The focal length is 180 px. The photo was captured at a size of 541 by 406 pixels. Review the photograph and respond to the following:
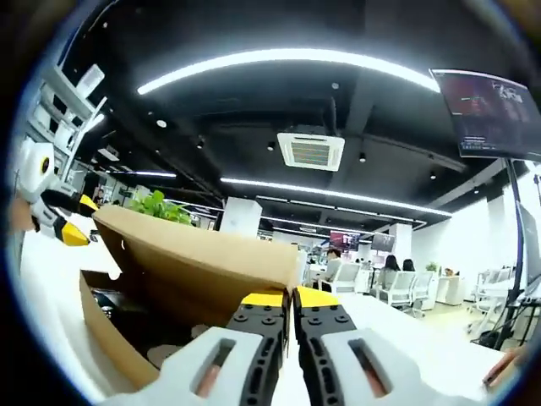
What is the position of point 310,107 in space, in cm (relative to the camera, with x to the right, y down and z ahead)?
(35.0, -131.4, 212.1)

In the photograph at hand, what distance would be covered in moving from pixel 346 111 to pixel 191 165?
370.6 cm

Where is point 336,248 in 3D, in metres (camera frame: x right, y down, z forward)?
(1.053, 0.860, 3.411)

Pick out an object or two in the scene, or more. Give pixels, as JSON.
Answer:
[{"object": "lid", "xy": [194, 254]}]

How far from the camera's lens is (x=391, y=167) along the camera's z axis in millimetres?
2920

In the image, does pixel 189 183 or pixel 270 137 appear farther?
pixel 189 183

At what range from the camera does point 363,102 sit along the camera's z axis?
6.161 feet

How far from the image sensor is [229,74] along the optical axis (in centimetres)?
169.5

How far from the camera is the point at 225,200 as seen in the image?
513.9cm

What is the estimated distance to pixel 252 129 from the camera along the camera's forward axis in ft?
8.771

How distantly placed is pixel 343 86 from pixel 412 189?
307.7cm

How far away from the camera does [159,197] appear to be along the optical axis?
0.657 metres

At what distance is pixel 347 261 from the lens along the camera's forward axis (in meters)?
2.483

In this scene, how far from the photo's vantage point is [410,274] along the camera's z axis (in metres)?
2.146

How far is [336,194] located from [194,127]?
3.448 m

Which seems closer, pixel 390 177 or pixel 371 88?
pixel 371 88

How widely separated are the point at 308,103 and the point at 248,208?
3.693m

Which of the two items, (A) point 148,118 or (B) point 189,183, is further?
(B) point 189,183
